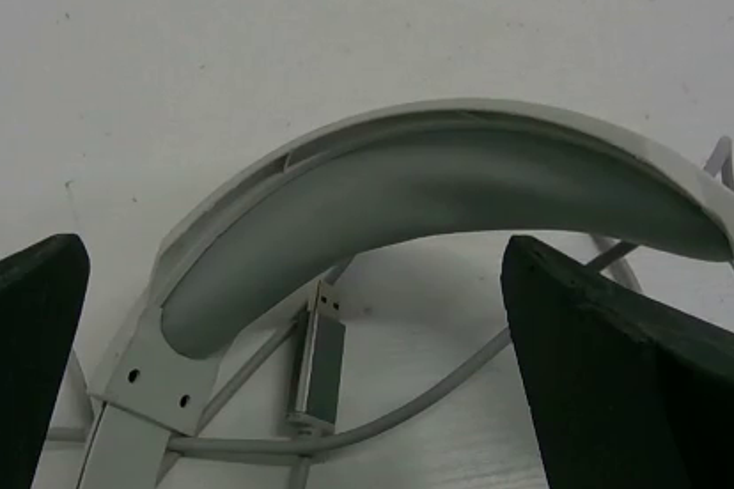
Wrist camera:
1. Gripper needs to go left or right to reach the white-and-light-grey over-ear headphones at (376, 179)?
right
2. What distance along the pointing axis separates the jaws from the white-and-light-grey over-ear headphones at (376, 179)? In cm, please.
2.2
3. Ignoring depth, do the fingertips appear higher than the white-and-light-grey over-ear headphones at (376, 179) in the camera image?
no
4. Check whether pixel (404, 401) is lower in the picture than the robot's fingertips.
yes
